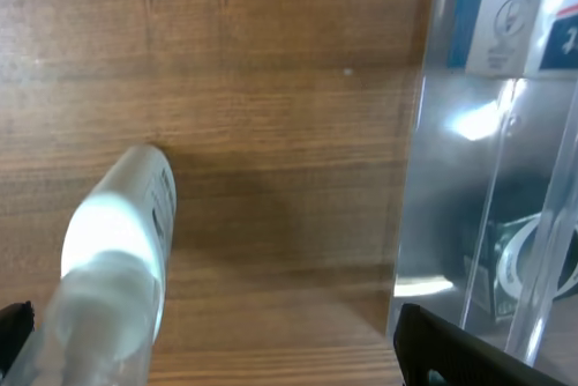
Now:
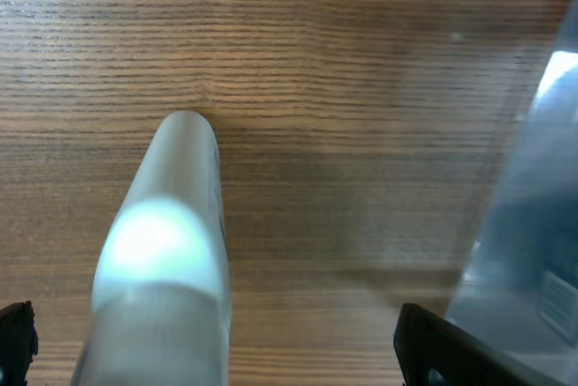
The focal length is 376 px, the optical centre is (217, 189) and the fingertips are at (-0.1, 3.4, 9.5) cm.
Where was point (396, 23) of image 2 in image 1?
[299, 67]
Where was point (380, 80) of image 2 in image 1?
[294, 109]
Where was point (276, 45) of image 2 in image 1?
[209, 90]
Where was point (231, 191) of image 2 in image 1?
[188, 208]
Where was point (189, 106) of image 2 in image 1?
[146, 142]
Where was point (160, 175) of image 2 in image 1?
[110, 182]
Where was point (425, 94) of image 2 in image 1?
[332, 117]
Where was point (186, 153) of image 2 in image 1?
[135, 168]
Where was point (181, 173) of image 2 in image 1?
[127, 180]
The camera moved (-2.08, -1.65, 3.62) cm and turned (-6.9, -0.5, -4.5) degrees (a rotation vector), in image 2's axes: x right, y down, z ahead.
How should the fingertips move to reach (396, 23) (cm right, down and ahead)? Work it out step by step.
Match in image 1: (299, 67)
Lens distortion: small
Corrected for the turn = (299, 67) rotated by (6.9, 0.5, 4.5) degrees = (318, 22)
Parallax in x = 318 - 396 = -78 px
Pixels from centre = 318 - 217 = 101 px
Depth = (focal length × move right - pixels from centre × move ahead) / parallax = (376 × (-2.08) - 101 × 3.62) / (-78) = (-782.08 - 365.62) / (-78) = -1147.7 / (-78) = 14.7 cm
Right of the camera = (x - centre x) × depth / focal length = (396 - 217) × 14.7 / 376 = 7.0 cm
Down from the camera = (y - centre y) × depth / focal length = (23 - 189) × 14.7 / 376 = -6.5 cm
Offset = (right, down, depth) - fingertips = (7.0, -6.5, 14.7) - (-0.1, 3.4, 9.5) = (7.1, -9.9, 5.2) cm
Between the fingers? no
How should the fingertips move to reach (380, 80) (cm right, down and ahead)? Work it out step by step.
Match in image 1: (294, 109)
Lens distortion: small
Corrected for the turn = (294, 109) rotated by (6.9, 0.5, 4.5) degrees = (308, 67)
Parallax in x = 308 - 380 = -72 px
Pixels from centre = 308 - 217 = 91 px
Depth = (focal length × move right - pixels from centre × move ahead) / parallax = (376 × (-2.08) - 91 × 3.62) / (-72) = (-782.08 - 329.42) / (-72) = -1111.5 / (-72) = 15.4 cm
Right of the camera = (x - centre x) × depth / focal length = (380 - 217) × 15.4 / 376 = 6.7 cm
Down from the camera = (y - centre y) × depth / focal length = (80 - 189) × 15.4 / 376 = -4.5 cm
Offset = (right, down, depth) - fingertips = (6.7, -4.5, 15.4) - (-0.1, 3.4, 9.5) = (6.8, -7.9, 5.9) cm
Between the fingers? no
